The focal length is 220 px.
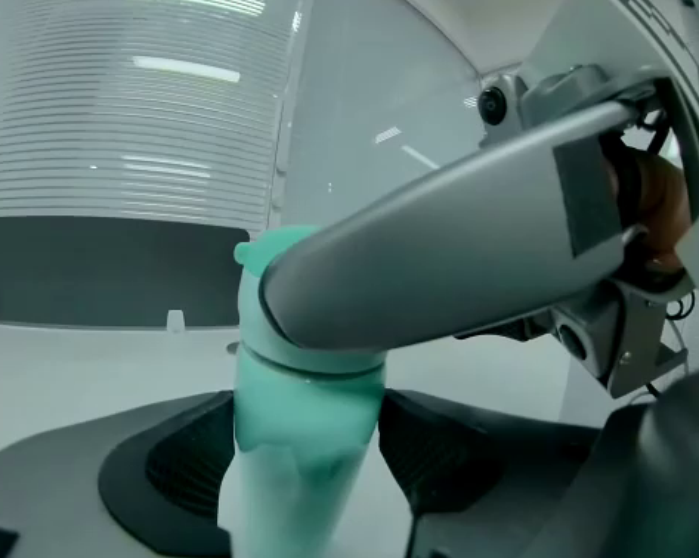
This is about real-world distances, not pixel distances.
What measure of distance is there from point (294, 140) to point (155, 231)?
426 mm

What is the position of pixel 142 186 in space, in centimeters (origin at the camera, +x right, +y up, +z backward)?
(-44.4, 21.3, -34.4)

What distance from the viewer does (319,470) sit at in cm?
6.3

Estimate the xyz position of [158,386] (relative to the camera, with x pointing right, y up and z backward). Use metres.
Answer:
(-0.273, -0.159, -0.232)

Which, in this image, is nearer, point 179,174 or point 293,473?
point 293,473

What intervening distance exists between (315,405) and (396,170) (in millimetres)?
805

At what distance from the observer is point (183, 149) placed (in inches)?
15.20

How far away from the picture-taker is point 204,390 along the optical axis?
0.26m

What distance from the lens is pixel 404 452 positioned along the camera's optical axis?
2.69 inches

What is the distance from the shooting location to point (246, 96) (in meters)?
0.45

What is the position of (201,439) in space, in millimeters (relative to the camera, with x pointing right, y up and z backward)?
(-44, -50, -50)

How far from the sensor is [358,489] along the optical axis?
0.17 meters

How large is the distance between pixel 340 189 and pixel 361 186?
0.272ft

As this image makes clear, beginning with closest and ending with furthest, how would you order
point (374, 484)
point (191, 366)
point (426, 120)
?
point (374, 484), point (191, 366), point (426, 120)

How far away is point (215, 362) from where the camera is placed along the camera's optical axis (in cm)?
34.1

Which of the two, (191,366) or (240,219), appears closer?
(191,366)

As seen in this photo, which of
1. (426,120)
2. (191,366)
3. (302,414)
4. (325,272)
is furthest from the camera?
(426,120)

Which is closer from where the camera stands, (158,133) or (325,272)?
(325,272)

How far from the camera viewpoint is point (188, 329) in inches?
16.67

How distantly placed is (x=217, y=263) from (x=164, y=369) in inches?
10.08

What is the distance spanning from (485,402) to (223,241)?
619 millimetres

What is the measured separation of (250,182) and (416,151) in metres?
0.56

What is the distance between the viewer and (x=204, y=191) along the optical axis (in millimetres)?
434
